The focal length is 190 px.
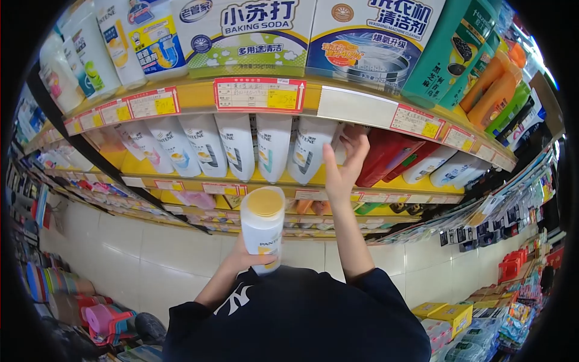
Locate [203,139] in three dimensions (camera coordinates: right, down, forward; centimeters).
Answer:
(-14.5, -7.8, 28.8)

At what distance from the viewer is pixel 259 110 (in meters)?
0.19

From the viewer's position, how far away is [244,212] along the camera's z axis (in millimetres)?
221

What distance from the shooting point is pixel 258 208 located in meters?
0.22

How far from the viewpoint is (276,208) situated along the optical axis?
0.23m

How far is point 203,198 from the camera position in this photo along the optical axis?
55.1cm

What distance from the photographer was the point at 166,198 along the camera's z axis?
0.65m

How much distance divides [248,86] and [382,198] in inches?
16.93

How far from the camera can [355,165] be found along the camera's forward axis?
26.1 cm

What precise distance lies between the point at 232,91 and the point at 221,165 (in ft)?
0.75

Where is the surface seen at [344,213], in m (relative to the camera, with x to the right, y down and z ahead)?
(0.097, 0.047, 0.301)

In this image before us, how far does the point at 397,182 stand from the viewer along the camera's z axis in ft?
1.44

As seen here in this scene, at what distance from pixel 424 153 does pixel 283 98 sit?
308 millimetres

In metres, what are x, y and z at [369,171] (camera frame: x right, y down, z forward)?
(0.175, -0.030, 0.367)

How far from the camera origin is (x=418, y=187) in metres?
0.42

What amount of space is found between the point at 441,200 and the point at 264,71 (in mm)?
652
